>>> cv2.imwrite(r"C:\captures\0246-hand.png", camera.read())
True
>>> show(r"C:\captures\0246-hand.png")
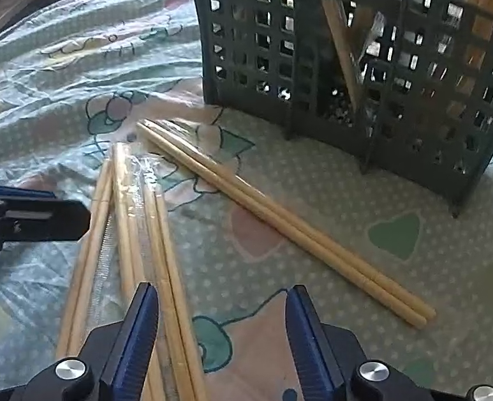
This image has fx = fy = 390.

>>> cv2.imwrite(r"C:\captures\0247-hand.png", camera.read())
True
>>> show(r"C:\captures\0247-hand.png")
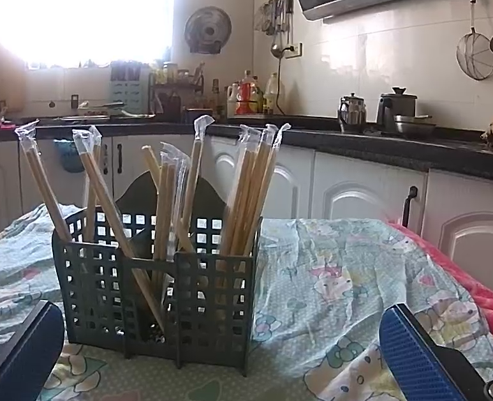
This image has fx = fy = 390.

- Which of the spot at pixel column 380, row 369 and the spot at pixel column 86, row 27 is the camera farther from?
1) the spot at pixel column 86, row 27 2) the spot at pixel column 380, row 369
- 1
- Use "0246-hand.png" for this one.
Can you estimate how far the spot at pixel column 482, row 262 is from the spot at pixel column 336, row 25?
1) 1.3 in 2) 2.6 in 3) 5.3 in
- 3
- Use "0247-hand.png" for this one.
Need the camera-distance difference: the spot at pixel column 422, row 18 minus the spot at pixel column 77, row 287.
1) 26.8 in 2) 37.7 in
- 2
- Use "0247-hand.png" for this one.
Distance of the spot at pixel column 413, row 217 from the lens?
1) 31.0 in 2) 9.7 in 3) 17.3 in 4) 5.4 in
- 1
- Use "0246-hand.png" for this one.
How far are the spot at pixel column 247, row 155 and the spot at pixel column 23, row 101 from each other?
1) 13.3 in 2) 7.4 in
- 2
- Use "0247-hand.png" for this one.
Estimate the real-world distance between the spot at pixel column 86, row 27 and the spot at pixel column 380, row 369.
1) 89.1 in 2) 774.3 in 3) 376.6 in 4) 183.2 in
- 1
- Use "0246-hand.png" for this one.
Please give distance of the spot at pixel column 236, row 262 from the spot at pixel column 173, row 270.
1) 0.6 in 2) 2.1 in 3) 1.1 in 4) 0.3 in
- 3
